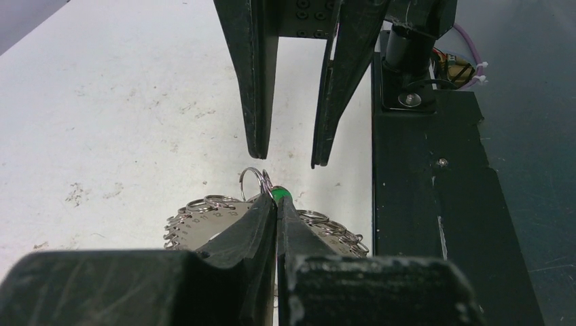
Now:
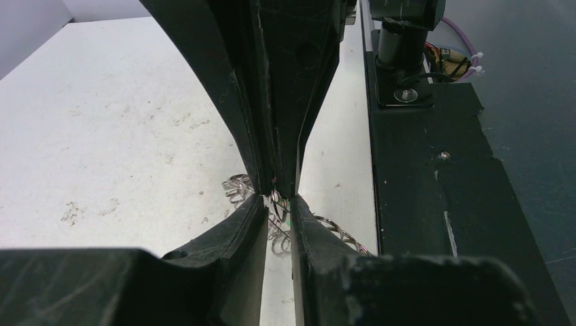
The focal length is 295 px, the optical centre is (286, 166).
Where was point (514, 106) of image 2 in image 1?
[513, 119]
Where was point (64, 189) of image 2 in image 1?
[68, 170]
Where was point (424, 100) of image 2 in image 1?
[427, 106]
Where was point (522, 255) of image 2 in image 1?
[507, 263]
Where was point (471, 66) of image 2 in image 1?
[475, 75]
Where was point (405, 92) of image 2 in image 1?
[409, 96]
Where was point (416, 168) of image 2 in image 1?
[414, 172]
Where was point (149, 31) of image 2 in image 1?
[155, 14]
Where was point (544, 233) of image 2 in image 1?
[530, 243]
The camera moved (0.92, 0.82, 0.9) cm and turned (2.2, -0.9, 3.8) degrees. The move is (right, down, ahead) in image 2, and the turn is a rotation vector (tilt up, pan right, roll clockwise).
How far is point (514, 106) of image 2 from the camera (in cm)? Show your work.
In image 1: (513, 119)
Lens distortion: small
Without the rotation = (513, 119) rotated by (-2.2, 0.9, -3.8) degrees = (516, 115)
Parallax in y = 115 - 106 = 9 px, too small to triangulate
Depth: about 36.2 cm
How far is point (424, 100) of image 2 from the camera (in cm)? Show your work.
In image 1: (427, 106)
Lens distortion: small
Without the rotation = (427, 106) rotated by (-2.2, 0.9, -3.8) degrees = (428, 108)
Parallax in y = 108 - 100 = 8 px, too small to triangulate
Depth: about 38.2 cm
